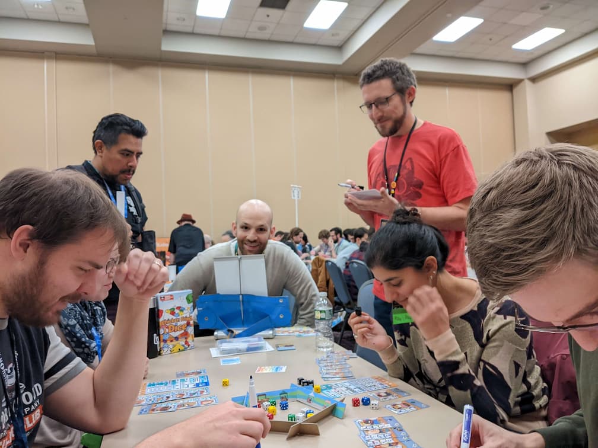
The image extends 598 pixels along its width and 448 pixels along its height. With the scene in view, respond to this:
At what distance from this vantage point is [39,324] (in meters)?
0.99

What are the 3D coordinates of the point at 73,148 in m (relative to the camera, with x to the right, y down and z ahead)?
(-3.94, -1.32, 7.61)

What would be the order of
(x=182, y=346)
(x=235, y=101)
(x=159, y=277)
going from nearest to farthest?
1. (x=159, y=277)
2. (x=182, y=346)
3. (x=235, y=101)

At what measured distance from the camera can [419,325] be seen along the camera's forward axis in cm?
132

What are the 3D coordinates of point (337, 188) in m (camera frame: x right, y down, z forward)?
(0.77, -0.73, 8.81)

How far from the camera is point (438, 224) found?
1.86 metres

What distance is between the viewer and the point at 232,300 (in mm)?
2123

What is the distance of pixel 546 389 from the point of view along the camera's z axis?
4.60 feet

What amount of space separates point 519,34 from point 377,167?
7557mm

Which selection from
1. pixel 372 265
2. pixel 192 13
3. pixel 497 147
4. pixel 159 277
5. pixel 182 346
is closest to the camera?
pixel 159 277

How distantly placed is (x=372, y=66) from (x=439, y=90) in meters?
8.26

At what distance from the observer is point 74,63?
760 cm

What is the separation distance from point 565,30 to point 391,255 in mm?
8679

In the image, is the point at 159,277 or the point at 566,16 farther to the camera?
the point at 566,16

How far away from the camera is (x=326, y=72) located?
883cm

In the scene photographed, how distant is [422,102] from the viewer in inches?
374

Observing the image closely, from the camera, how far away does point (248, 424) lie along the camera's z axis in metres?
0.92

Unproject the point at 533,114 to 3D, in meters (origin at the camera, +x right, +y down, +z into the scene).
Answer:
(5.32, -2.48, 9.88)

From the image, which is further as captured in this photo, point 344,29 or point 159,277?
point 344,29

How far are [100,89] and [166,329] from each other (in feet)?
23.0

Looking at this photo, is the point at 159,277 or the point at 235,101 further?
the point at 235,101

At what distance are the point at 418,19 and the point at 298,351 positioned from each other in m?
6.08

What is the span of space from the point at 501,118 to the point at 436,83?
1.86 m
